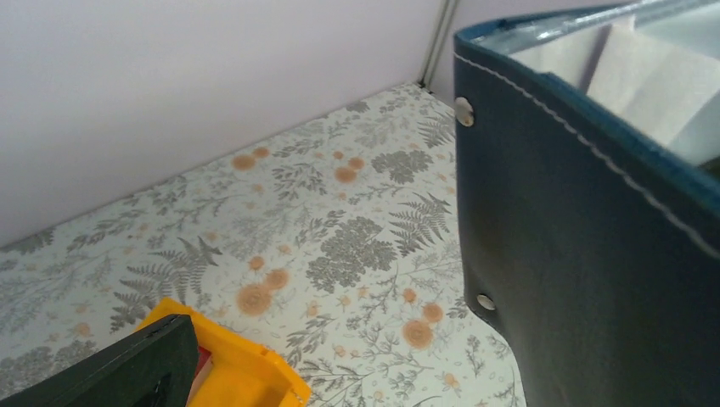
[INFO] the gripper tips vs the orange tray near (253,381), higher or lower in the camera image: Higher.
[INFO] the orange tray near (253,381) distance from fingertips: 37.9 cm.
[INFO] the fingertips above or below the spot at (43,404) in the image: Above.
